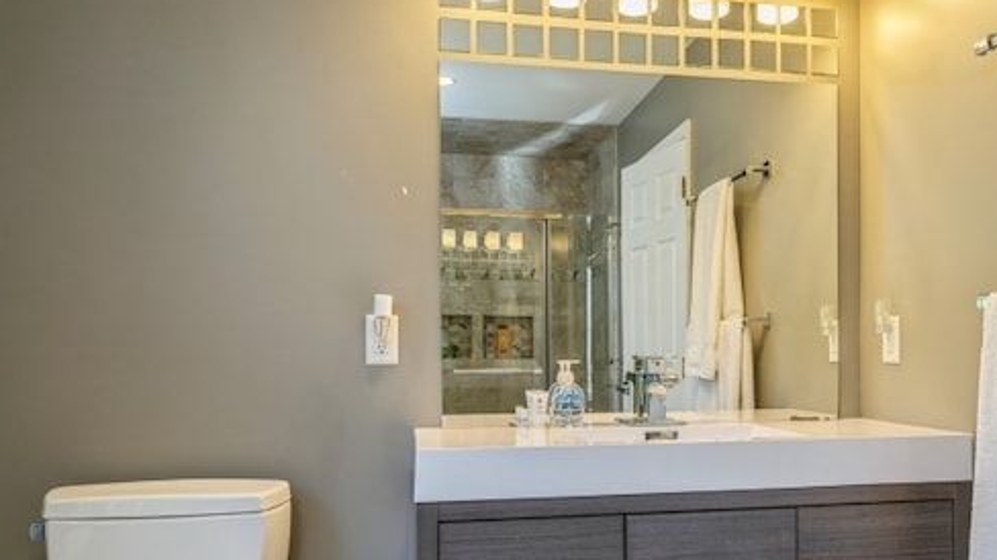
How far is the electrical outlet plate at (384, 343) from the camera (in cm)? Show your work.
Opposite edges: (382, 314), (382, 366)
Real span ≈ 12.6 cm
Span in the image = 366 - 314 = 52 px
Focal length ≈ 790 px
Depth = focal length × real span / span in the image = 790 × 12.6 / 52 = 191.4 cm
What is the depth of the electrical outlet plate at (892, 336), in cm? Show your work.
Opposite edges: (890, 314), (891, 365)
Real span ≈ 13.2 cm
Span in the image = √((891 - 890)² + (365 - 314)²) = 51 px
Depth = focal length × real span / span in the image = 790 × 13.2 / 51 = 204.5 cm
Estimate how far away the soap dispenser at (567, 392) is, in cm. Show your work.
Opposite edges: (567, 359), (567, 425)
Real span ≈ 16.8 cm
Span in the image = 425 - 359 = 66 px
Depth = focal length × real span / span in the image = 790 × 16.8 / 66 = 201.1 cm
